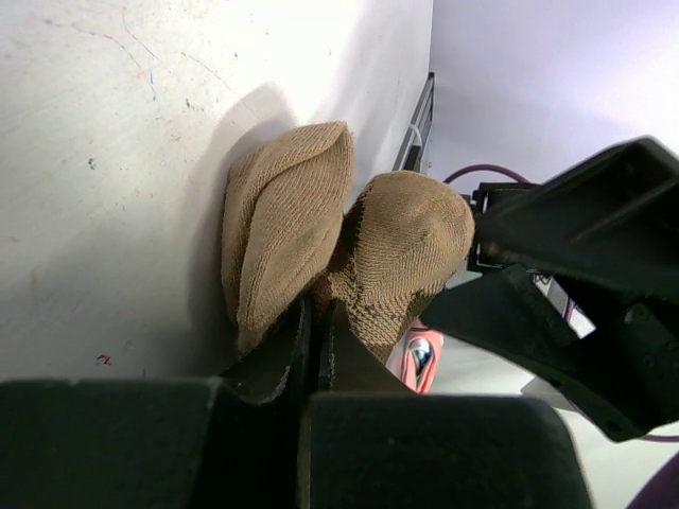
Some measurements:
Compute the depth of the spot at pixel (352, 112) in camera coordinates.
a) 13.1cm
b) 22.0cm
b
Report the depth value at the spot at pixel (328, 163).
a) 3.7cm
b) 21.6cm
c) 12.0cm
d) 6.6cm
c
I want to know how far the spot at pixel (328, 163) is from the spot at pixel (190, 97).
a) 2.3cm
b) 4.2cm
b
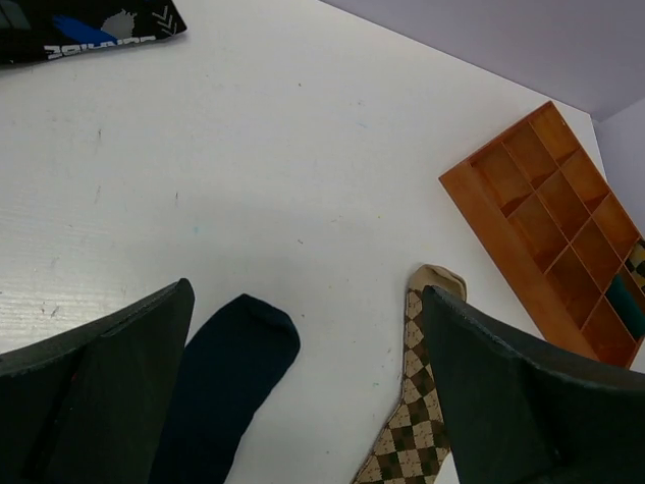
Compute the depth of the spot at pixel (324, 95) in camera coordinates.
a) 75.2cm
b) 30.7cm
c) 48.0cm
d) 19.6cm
c
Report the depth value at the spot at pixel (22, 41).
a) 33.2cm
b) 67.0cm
a
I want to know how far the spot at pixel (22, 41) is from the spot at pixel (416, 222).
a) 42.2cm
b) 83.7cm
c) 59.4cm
a
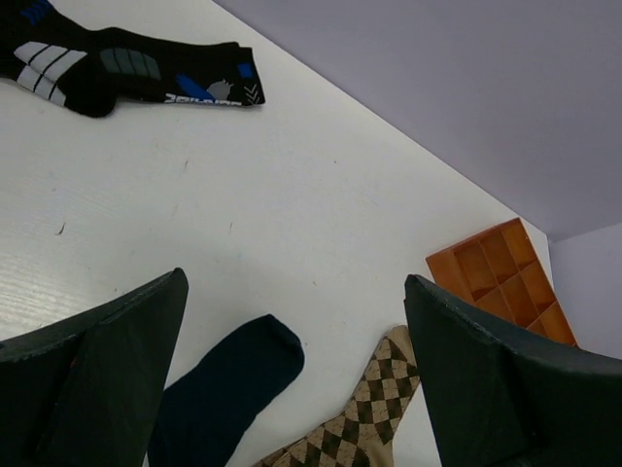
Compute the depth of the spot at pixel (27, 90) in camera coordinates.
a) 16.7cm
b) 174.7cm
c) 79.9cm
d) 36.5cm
d
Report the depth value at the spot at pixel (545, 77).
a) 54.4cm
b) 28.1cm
a
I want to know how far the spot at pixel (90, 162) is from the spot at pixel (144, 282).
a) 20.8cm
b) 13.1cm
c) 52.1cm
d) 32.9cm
b
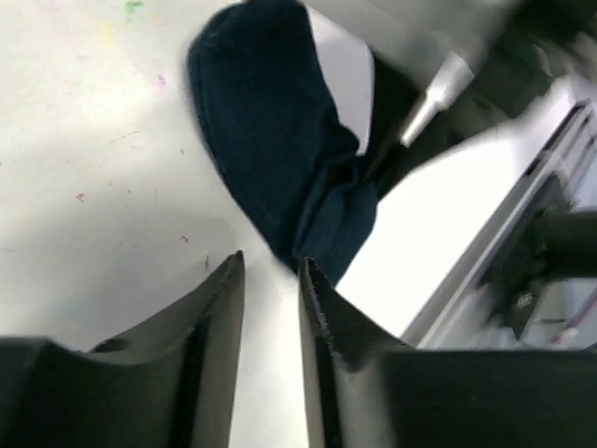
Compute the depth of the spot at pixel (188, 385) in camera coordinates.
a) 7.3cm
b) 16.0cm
a
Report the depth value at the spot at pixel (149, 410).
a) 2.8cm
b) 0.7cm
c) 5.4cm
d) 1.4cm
c
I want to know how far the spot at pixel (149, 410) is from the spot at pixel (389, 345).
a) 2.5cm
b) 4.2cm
b
